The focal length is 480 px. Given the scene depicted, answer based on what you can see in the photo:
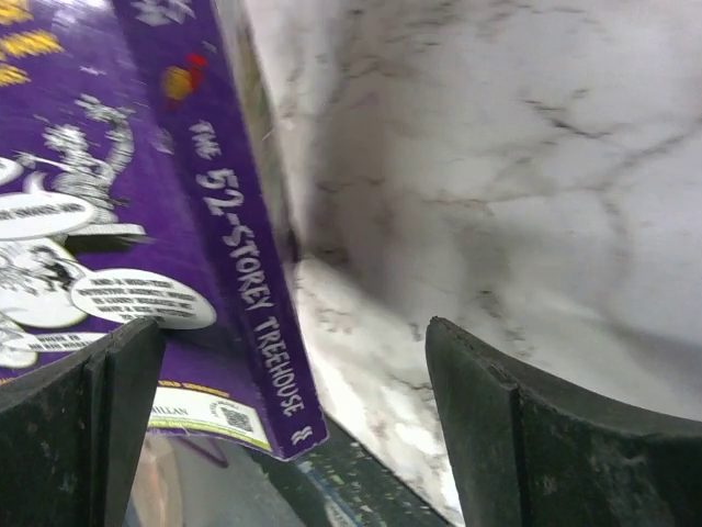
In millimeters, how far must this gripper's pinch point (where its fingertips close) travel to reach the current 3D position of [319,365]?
158

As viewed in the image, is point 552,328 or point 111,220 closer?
point 111,220

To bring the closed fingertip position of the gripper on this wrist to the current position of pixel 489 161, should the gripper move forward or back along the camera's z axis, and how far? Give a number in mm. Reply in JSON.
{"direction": "forward", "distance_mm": 25}

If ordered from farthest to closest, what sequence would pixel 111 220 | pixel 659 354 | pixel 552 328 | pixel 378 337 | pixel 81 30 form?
pixel 378 337, pixel 552 328, pixel 659 354, pixel 111 220, pixel 81 30

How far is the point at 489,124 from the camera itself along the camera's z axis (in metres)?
0.17

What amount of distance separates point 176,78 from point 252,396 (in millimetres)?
99

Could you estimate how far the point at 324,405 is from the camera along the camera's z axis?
0.31 m

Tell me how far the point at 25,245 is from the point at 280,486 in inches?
13.15

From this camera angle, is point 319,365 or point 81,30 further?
point 319,365

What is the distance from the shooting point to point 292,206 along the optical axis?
0.921ft

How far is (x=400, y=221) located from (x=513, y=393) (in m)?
0.13

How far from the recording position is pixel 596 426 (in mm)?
65

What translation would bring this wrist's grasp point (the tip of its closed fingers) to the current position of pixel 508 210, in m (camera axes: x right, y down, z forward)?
(0.073, -0.038, 0.024)

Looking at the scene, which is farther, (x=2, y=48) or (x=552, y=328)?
(x=552, y=328)

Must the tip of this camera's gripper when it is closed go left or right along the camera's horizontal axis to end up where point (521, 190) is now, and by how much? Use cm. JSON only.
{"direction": "right", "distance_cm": 7.6}

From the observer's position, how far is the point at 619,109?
0.454 ft

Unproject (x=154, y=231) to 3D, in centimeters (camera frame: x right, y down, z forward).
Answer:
(-5.3, -0.9, 12.3)

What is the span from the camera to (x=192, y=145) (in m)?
0.11

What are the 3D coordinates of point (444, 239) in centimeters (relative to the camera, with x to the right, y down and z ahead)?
(3.8, -1.0, 19.8)

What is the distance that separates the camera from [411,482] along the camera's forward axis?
253mm

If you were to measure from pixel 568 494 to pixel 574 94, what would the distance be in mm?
118

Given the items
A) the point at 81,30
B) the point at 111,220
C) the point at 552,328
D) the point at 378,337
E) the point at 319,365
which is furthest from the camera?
the point at 319,365

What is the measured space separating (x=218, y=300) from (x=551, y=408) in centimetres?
9.0

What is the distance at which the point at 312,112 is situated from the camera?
0.806ft

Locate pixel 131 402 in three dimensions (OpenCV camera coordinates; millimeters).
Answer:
(-56, 36, 117)

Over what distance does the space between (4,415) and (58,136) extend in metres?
0.07

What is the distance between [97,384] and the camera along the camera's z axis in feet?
0.32
